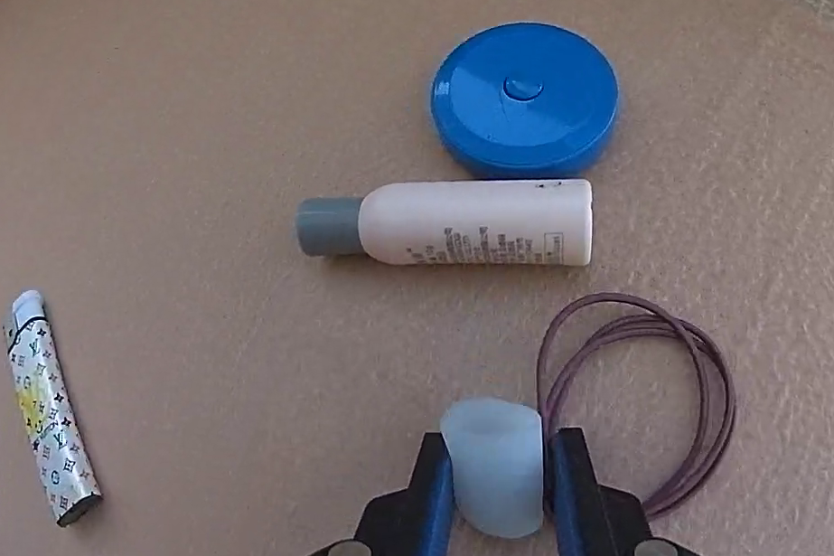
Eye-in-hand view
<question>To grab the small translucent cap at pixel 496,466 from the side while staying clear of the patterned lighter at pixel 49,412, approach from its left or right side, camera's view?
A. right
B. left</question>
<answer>A</answer>
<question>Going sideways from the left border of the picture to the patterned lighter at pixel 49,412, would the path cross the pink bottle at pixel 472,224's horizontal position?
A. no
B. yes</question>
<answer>A</answer>
